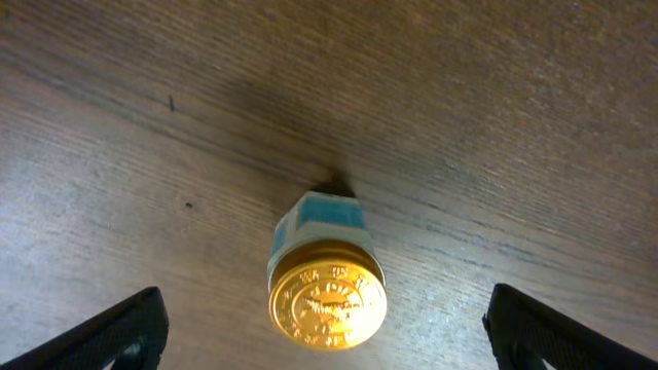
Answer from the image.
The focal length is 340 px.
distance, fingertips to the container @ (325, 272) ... 0.010 m
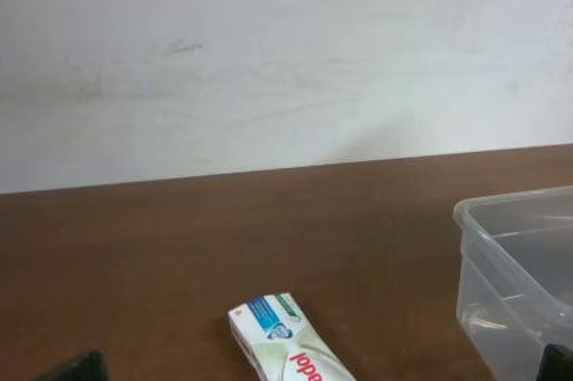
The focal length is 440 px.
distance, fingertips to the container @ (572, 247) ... 0.334 m
